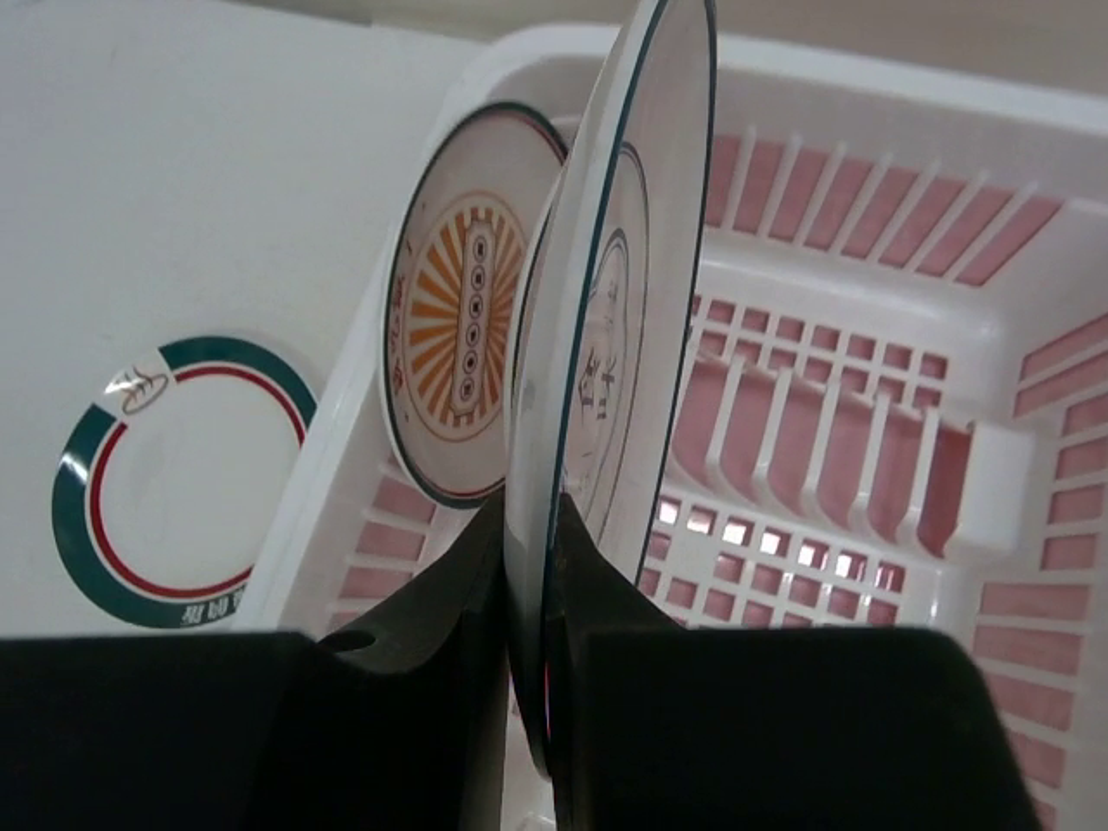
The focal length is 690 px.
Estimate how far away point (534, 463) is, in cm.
10.1
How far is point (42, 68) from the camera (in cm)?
51.6
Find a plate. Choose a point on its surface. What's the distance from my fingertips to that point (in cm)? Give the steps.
Where the fingertips would meet: at (533, 509), depth ≈ 14.9 cm
Plate: at (175, 466), depth ≈ 42.0 cm
Ahead = object depth - fingertip depth = 42.0 - 14.9 = 27.1 cm
Right of the fingertips ≈ -23.1 cm
Down from the fingertips ≈ 0.9 cm
Total distance = √(ahead² + right² + down²) = √(27.1² + (-23.1)² + 0.9²) = 35.6 cm
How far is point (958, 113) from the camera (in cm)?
26.7
